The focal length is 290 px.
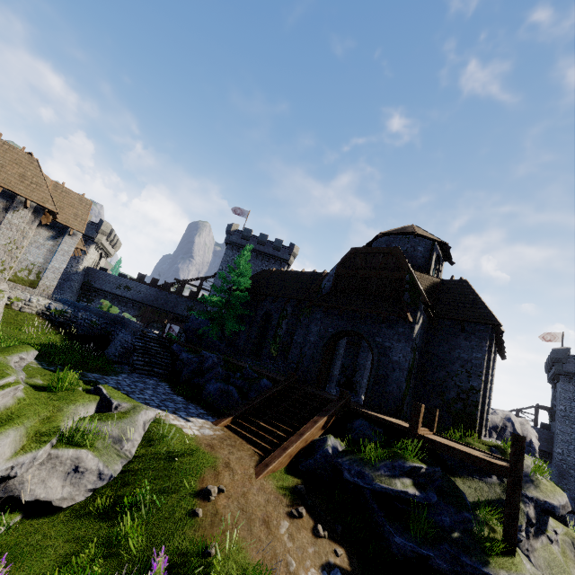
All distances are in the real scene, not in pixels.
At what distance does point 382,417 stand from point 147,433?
879cm

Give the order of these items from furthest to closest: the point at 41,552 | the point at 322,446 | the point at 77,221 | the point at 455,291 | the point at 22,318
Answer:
the point at 77,221
the point at 22,318
the point at 455,291
the point at 322,446
the point at 41,552

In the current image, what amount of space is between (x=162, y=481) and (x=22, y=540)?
2.69 metres

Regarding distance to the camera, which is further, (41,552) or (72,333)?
(72,333)

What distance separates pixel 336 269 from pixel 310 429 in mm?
10448

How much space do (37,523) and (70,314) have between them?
18.0 metres

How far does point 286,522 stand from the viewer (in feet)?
24.9

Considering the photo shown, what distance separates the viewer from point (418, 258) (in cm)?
1967

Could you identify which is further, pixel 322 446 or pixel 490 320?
pixel 490 320

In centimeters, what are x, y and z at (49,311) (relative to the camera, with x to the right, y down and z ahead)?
(-1665, 167, 2014)

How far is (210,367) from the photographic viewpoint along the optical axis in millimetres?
16141

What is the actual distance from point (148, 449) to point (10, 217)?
18.8m

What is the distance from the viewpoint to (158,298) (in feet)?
142

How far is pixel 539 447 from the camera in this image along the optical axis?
37.2m

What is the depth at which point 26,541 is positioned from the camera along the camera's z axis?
5656 millimetres

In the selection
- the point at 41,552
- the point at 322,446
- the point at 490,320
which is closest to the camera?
the point at 41,552

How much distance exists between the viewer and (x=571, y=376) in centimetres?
3544

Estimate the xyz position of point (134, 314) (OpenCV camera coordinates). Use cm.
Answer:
(-2269, 406, 4259)

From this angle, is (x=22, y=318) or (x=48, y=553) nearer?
(x=48, y=553)

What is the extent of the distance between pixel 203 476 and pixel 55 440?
3693mm

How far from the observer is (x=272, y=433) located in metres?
11.5

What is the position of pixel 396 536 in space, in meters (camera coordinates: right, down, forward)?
(3.00, 6.85, 7.89)

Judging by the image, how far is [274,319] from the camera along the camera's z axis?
79.1 feet
